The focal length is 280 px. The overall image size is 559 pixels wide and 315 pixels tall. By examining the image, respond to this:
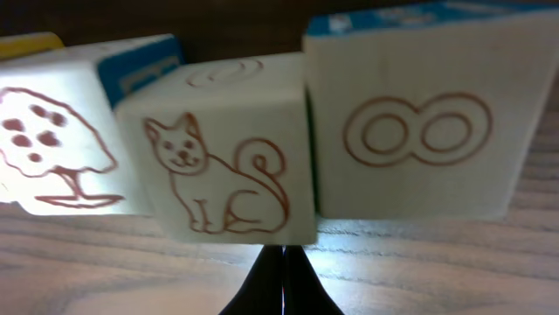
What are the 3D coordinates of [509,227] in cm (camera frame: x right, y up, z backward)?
(6.6, -2.0, -8.0)

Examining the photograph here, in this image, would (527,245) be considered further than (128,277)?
No

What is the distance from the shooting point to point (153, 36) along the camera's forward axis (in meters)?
0.066

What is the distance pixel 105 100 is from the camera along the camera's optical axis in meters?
0.043

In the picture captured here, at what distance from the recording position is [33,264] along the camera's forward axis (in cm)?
12.0

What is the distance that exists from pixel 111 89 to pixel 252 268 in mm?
52

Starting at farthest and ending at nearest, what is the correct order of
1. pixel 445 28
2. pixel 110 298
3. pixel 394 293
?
pixel 110 298, pixel 394 293, pixel 445 28

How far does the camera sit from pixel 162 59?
57 mm

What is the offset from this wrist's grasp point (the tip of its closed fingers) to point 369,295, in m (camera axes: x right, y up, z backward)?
(0.034, -0.015, -0.007)

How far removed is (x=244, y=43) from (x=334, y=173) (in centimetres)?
3.9

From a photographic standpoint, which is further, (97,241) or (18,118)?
(97,241)

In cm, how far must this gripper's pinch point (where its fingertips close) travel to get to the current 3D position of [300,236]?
4.9

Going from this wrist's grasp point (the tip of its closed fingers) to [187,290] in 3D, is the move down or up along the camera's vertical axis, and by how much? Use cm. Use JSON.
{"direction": "down", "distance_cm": 2.0}

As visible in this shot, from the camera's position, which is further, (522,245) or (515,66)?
(522,245)

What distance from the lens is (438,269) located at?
92 mm

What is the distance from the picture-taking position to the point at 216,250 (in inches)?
3.96

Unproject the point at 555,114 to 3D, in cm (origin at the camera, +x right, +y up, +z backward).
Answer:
(6.3, 1.0, -6.3)

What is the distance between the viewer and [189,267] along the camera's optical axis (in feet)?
0.351

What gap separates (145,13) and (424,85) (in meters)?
0.060

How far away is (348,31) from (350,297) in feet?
0.322

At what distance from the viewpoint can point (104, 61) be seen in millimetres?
43

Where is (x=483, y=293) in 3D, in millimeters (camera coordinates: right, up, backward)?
(70, -46, -94)

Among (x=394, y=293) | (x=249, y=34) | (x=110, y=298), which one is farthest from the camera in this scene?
(x=110, y=298)

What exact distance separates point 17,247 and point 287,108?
0.456 ft

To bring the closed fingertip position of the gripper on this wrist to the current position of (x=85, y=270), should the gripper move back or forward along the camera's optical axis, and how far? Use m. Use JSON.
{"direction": "forward", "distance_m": 0.022}

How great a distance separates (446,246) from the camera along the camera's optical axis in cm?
8.6
